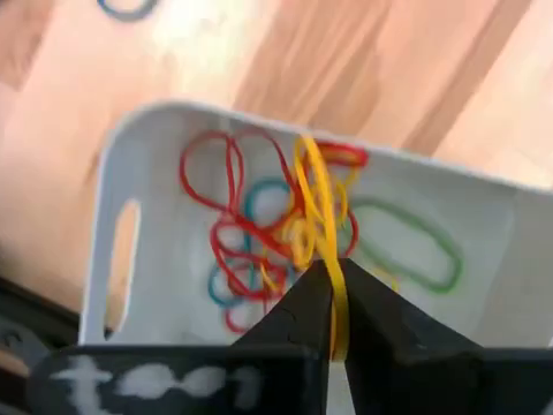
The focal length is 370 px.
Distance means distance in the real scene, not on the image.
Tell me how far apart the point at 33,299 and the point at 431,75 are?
24.3 centimetres

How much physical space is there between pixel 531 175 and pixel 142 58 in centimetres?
21.2

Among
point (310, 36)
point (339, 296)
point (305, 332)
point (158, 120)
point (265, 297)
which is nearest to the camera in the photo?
point (305, 332)

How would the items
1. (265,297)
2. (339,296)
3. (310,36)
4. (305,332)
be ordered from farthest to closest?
(265,297) > (310,36) > (339,296) > (305,332)

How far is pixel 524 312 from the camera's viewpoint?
17.5 centimetres

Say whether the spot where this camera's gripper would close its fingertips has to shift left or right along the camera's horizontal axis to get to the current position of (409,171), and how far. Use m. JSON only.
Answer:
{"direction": "right", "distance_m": 0.053}

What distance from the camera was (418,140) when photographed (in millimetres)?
192

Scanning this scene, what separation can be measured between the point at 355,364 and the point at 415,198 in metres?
0.134

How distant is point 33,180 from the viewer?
7.95 inches

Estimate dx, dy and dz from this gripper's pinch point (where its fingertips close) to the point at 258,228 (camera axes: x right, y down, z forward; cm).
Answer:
(-2.7, -0.9, 8.9)

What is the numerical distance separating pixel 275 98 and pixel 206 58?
0.126 feet

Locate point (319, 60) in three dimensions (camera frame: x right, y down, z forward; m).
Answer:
(0.022, -0.073, 0.184)

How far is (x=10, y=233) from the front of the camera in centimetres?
21.0

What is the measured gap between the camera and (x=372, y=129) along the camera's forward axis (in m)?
0.191

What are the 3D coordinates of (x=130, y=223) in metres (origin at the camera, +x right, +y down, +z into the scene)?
(-0.078, 0.008, 0.207)

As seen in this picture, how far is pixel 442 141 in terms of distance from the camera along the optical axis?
0.192 meters

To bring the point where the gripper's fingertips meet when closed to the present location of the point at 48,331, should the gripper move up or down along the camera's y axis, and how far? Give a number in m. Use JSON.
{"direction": "down", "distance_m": 0.044}

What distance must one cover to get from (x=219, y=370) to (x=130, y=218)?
0.187m

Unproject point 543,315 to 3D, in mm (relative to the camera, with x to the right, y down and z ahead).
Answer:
(124, 50, 163)

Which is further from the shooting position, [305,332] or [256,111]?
[256,111]

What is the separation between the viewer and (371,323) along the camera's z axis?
0.225 ft

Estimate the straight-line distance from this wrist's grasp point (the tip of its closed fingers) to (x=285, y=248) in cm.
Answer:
9.0

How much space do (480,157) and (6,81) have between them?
244 millimetres

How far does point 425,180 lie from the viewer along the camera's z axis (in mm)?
194

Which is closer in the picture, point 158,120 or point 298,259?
point 158,120

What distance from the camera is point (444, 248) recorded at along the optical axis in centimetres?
20.1
